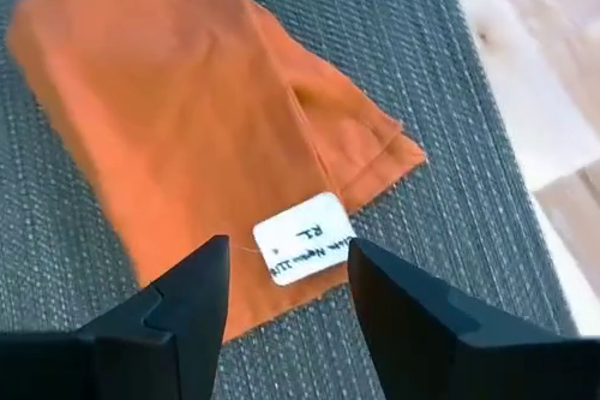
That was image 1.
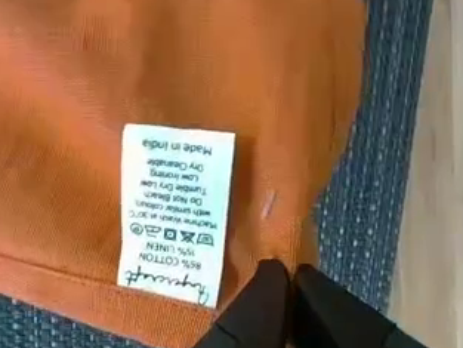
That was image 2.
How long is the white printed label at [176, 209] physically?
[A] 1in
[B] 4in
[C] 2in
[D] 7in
[C]
